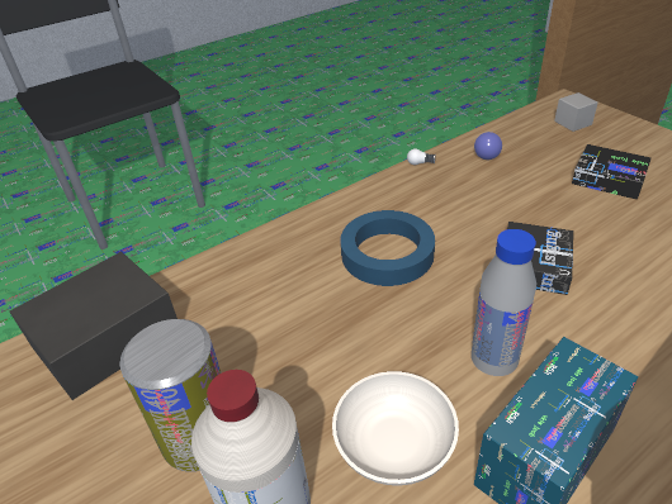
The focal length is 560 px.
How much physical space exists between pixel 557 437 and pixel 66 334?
0.429 m

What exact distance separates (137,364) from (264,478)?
126 mm

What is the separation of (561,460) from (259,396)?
0.687 feet

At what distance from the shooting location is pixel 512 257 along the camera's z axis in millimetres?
442

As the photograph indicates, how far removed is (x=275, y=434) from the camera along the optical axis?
0.364 m

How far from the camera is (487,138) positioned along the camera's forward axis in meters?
0.788

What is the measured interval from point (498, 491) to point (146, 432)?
0.304 meters

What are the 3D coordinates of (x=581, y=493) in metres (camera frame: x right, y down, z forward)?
(0.193, 0.190, 0.439)

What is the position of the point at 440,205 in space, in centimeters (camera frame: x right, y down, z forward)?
(13.8, -6.1, 73.7)

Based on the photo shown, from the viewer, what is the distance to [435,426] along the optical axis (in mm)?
482

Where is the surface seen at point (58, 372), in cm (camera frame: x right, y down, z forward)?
(-24.8, 10.8, 51.5)

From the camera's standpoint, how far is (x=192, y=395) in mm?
415

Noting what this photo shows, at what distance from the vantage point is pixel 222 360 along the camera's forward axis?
565 millimetres

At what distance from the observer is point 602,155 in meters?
0.756

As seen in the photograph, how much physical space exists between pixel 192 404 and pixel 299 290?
0.764 feet

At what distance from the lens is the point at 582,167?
735 mm

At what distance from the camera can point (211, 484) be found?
0.372 m

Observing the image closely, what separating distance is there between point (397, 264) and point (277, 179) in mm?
1731
